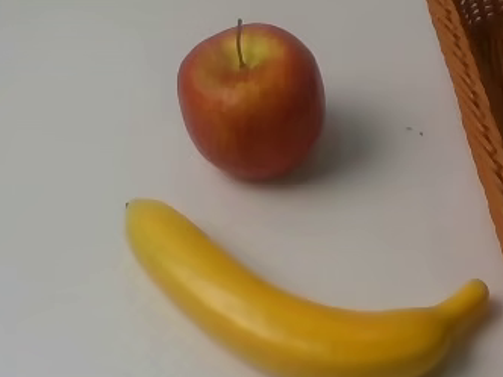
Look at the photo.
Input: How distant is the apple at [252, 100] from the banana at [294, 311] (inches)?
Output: I'd say 4.6 inches.
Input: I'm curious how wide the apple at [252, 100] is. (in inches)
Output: I'd estimate 3.0 inches.
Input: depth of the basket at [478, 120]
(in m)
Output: That's 0.453 metres.
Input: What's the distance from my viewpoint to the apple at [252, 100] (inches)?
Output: Somewhere near 18.4 inches.
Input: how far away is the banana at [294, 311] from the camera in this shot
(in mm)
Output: Depth: 423 millimetres.
